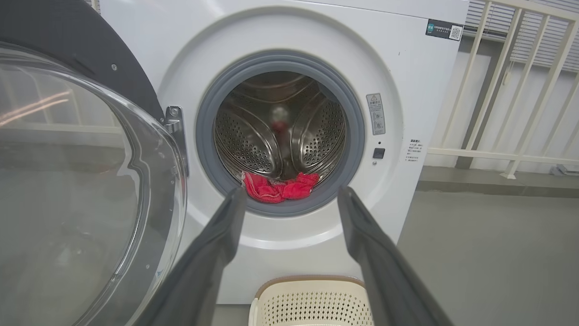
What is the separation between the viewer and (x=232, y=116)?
793 millimetres

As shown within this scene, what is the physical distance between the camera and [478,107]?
1456 mm

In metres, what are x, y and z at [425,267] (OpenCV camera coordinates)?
(0.494, 0.380, 0.800)

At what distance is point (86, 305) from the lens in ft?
0.867

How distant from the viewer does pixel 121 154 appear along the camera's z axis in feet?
0.962

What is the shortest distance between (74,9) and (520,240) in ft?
5.126

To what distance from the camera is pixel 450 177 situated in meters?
1.444

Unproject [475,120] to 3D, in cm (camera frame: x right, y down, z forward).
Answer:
(123.0, -28.5, 148.1)

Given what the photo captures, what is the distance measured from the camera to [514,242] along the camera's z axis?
958 millimetres

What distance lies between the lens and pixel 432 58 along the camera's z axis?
0.395 m

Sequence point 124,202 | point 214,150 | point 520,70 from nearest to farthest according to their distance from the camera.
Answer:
point 124,202 < point 214,150 < point 520,70

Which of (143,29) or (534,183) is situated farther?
(534,183)

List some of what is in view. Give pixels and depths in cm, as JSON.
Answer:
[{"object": "white washing machine", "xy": [413, 76], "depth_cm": 40.4}, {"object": "cream basket", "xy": [314, 305], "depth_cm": 57.7}]

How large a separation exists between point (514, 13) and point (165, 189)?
180.8 centimetres

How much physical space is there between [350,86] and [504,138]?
5.430 ft

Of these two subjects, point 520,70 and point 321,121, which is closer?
point 321,121

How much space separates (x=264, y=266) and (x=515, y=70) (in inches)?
72.00

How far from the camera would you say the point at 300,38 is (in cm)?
39.1
